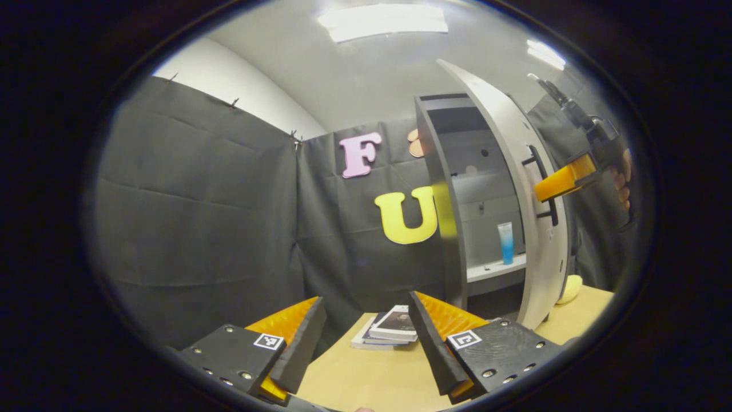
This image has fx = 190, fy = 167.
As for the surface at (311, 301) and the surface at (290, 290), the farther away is the surface at (290, 290).
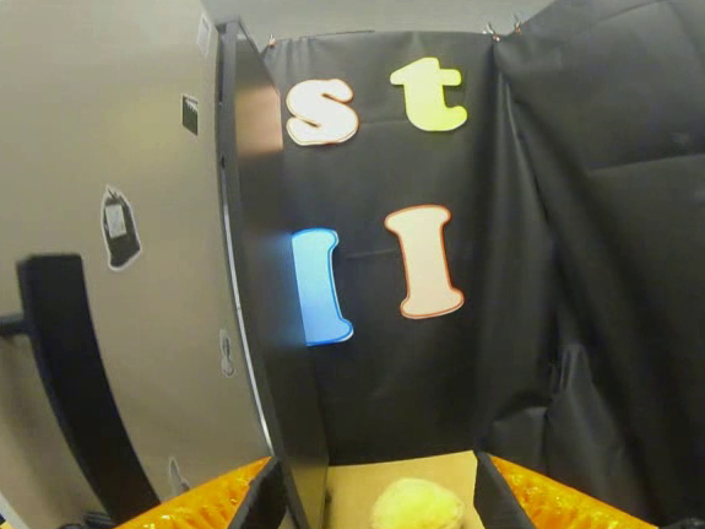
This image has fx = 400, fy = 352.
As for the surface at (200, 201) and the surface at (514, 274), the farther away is the surface at (514, 274).
